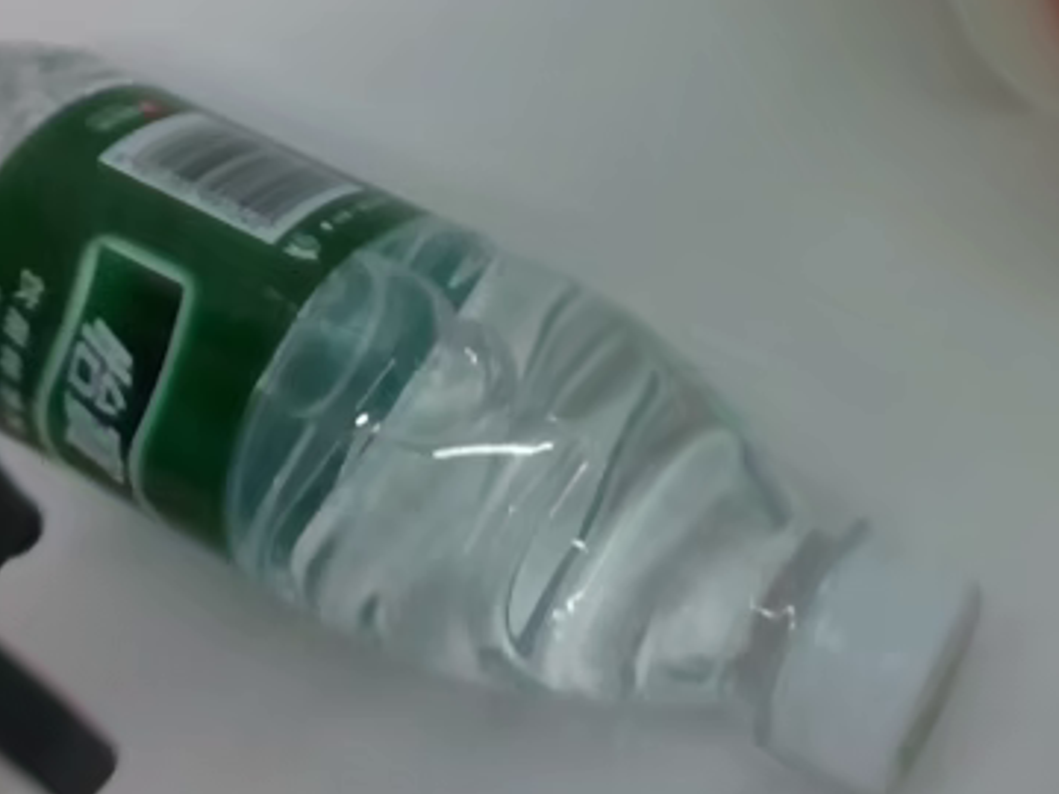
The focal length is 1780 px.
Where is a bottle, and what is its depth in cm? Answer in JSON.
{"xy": [419, 433], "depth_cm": 24.0}
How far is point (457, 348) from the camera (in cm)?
24.3
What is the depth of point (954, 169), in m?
0.314
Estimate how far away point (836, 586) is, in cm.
23.6
